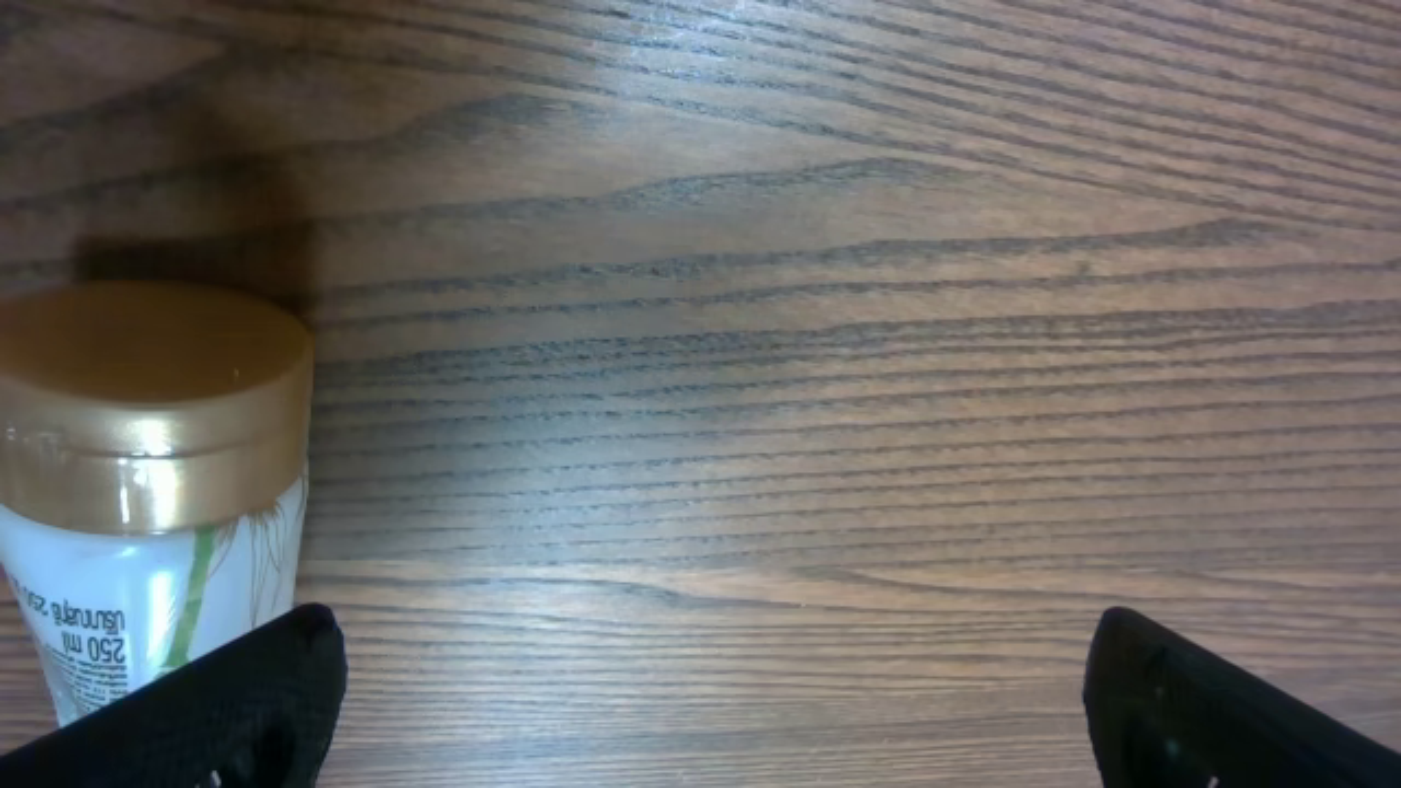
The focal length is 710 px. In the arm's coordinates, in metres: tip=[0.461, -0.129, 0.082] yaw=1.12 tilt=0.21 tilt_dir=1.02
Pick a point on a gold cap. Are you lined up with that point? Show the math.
Gold cap: pixel (154, 368)
Going straight down, the gripper lands at: (626, 370)
Offset right in the image ≈ -0.081 m
Offset up in the image ≈ 0.024 m
Image right, in the arm's axes = (cos(yaw), sin(yaw)) = (cos(1.12), sin(1.12)) = (0.436, 0.900)
Image up, in the arm's axes = (-sin(yaw), cos(yaw)) = (-0.900, 0.436)
Move = offset right · image right + offset up · image up = -0.081 · (0.436, 0.900) + 0.024 · (-0.900, 0.436) = (-0.057, -0.062) m
New position = tip + move = (0.461, -0.129) + (-0.057, -0.062) = (0.404, -0.191) m
Length of the move = √((-0.057)² + (-0.062)²) = 0.084 m
Lined up (within 0.02 m)? 0.084 ≥ 0.02, so no
